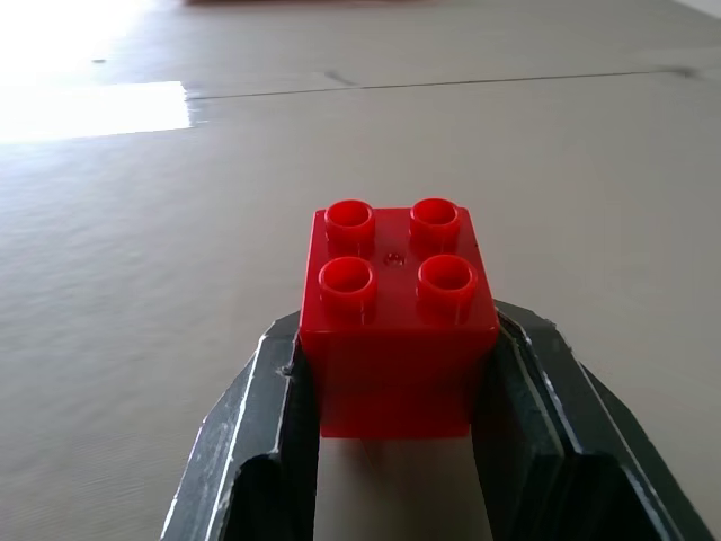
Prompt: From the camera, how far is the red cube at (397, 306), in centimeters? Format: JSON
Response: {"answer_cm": 7.2}

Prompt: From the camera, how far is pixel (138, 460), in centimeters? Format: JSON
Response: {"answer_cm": 9.2}

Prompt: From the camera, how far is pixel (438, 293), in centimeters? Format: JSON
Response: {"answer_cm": 6.8}

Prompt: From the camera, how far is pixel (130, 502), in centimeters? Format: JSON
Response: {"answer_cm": 8.6}

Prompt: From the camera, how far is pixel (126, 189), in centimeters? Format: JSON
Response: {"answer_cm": 16.6}

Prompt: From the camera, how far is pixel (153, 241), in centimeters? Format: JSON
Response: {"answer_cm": 14.5}

